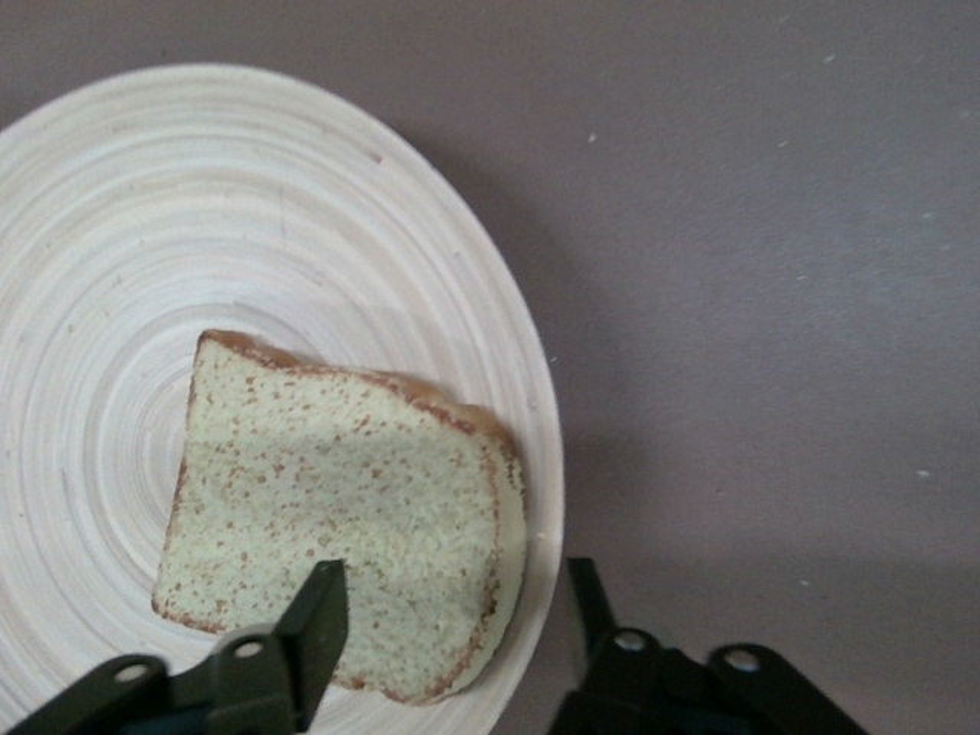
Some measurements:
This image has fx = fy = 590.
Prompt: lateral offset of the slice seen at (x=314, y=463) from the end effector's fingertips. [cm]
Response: It's 5.3 cm to the left.

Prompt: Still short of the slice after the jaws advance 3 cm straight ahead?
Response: Yes

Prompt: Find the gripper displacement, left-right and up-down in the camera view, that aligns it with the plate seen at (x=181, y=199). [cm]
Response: The offset is 11.5 cm to the left and 11.9 cm up.

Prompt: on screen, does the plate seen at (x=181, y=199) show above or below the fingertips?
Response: In the frame, the plate seen at (x=181, y=199) is above the fingertips.

